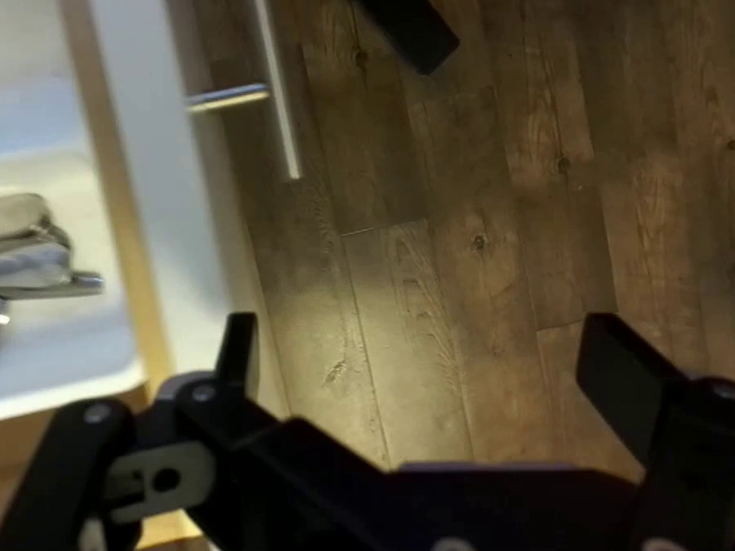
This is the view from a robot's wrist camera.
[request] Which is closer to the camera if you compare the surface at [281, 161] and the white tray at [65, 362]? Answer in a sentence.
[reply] Of the surface at [281, 161] and the white tray at [65, 362], nearest the camera position is the white tray at [65, 362].
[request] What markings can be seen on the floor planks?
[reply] The planks show wood grain with a few dark knots.
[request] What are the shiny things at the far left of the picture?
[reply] They look like metal utensils.
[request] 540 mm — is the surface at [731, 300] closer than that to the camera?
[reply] No.
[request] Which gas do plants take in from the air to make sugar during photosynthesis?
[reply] Plants take in carbon dioxide.
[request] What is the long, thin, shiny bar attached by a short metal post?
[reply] It is a drawer handle.
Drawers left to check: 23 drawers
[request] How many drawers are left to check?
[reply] There are 23 drawers left to check.
